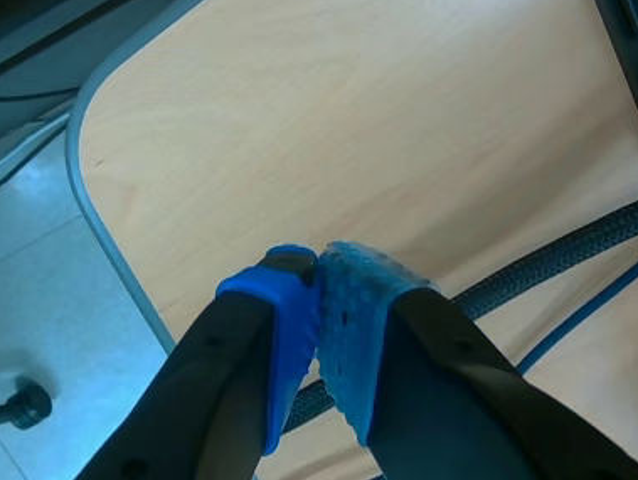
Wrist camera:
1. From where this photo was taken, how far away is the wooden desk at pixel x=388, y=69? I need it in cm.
29.0
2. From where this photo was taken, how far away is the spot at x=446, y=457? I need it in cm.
8.8
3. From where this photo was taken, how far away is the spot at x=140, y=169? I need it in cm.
29.5
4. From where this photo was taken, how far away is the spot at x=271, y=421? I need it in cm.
11.2
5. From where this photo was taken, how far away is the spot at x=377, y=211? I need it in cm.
30.4
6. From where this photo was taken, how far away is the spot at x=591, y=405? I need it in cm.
32.9
